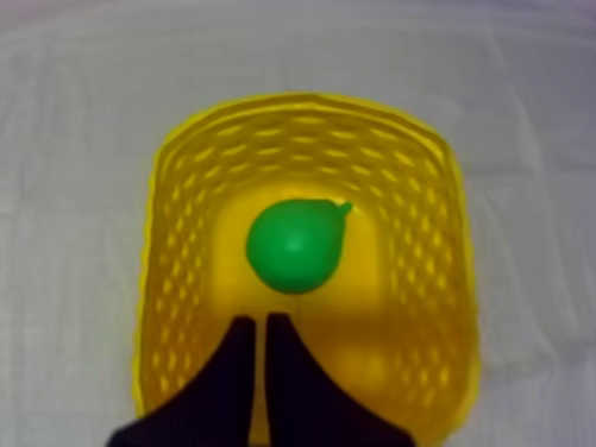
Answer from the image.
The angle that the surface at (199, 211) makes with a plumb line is 13°.
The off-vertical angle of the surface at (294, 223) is 80°.
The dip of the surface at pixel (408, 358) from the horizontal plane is 75°.
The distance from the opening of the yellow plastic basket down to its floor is 3.9 inches.
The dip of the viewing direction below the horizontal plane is 69°.
